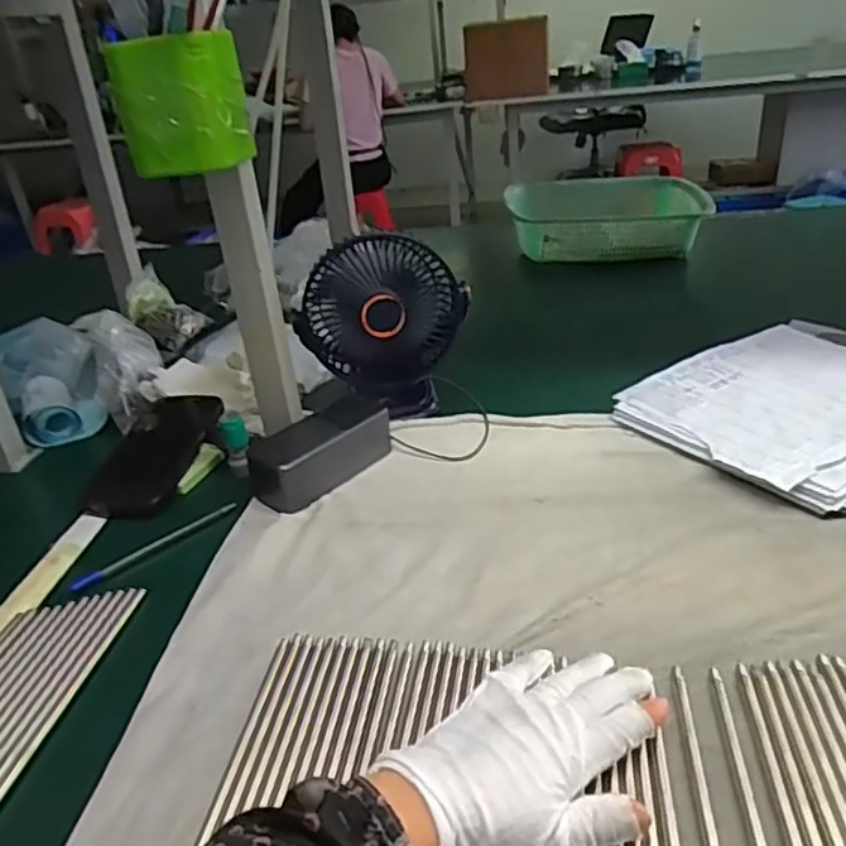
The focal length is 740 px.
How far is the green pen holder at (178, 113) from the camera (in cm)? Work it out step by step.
Edge pixels: (166, 33), (193, 175)
True size ≈ 9.5 cm
Size in the image = √((193 − 166)² + (175 − 33)²) = 145 px
Distance from the camera = focal length × true size / size in the image = 740 × 9.5 / 145 = 48.5 cm
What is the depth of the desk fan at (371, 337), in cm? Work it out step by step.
Edge pixels: (407, 236), (355, 390)
True size ≈ 15.6 cm
Size in the image = √((407 − 355)² + (390 − 236)²) = 163 px
Distance from the camera = focal length × true size / size in the image = 740 × 15.6 / 163 = 70.8 cm
